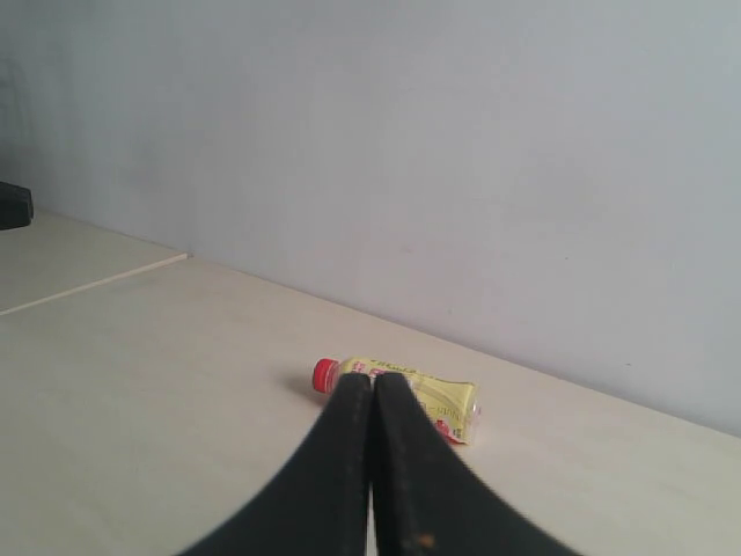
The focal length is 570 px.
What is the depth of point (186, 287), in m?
1.03
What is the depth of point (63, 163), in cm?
132.6
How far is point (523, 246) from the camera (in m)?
0.79
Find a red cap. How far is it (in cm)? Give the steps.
Pixel: (322, 367)
Opposite edges: (317, 389), (327, 360)
Apparent size = √((327 - 317)² + (389 - 360)²) = 31 px
True size ≈ 3.8 cm
Distance = focal length · true size / apparent size = 570 · 3.8 / 31 = 69.9 cm
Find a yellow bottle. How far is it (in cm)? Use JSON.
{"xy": [448, 404], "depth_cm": 61.8}
